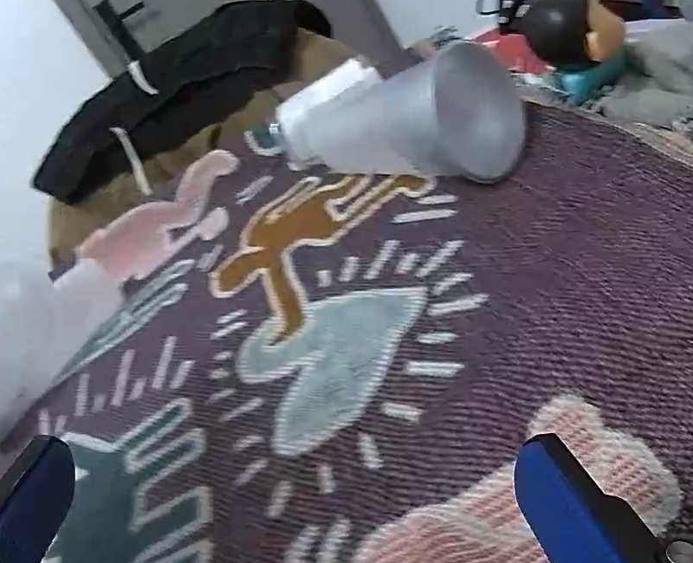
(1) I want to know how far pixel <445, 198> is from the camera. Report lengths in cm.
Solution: Roughly 33.1 centimetres.
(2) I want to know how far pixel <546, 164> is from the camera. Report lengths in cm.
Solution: Roughly 30.0 centimetres.
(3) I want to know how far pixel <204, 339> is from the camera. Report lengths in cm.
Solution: Roughly 34.7 centimetres.
